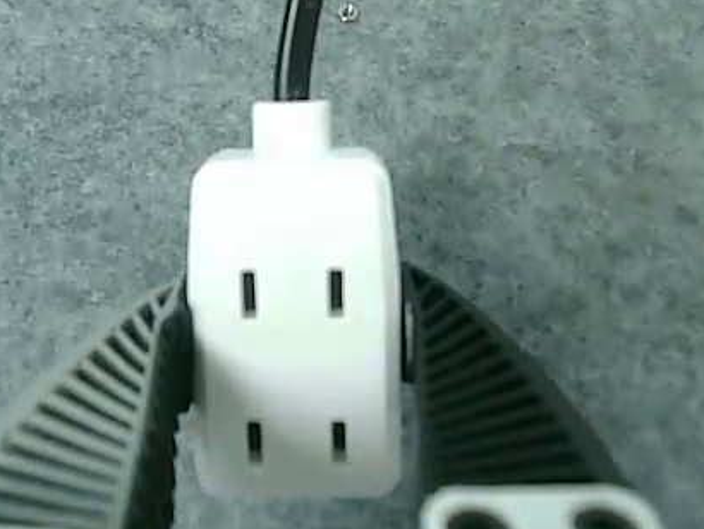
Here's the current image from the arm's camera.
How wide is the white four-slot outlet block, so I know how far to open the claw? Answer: 3.0 cm.
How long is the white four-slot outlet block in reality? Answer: 5.6 cm.
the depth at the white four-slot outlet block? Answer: 10.8 cm.
